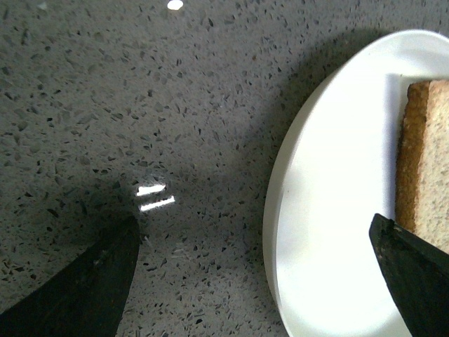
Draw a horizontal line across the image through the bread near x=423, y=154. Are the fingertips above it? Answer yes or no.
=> No.
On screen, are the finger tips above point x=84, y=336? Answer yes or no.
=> Yes.
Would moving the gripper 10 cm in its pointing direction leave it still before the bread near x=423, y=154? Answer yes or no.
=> no
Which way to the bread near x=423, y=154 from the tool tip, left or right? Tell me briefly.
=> The bread near x=423, y=154 lies to the gripper's right.
